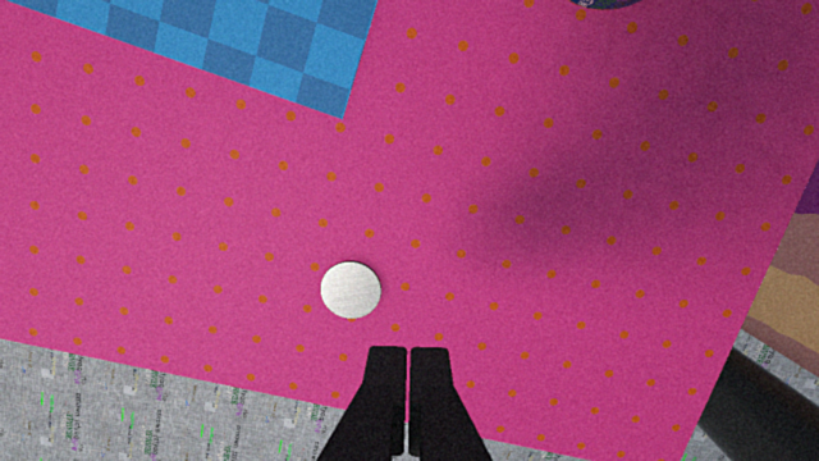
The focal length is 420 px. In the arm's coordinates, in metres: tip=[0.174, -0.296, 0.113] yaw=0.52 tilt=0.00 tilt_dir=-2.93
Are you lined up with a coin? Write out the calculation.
Coin: pixel (351, 290)
Where the gripper would land: (411, 281)
Offset right in the image ≈ -0.024 m
Offset up in the image ≈ -0.004 m
Image right, in the arm's axes = (cos(yaw), sin(yaw)) = (cos(0.52), sin(0.52)) = (0.868, 0.497)
Image up, in the arm's axes = (-sin(yaw), cos(yaw)) = (-0.497, 0.868)
Move = offset right × image right + offset up × image up = -0.024 × (0.868, 0.497) + (-0.004) × (-0.497, 0.868) = (-0.019, -0.015) m
New position = tip + move = (0.174, -0.296) + (-0.019, -0.015) = (0.155, -0.311) m
Length of the move = √((-0.019)² + (-0.015)²) = 0.024 m
Lined up (within 0.02 m)? 0.024 ≥ 0.02, so no
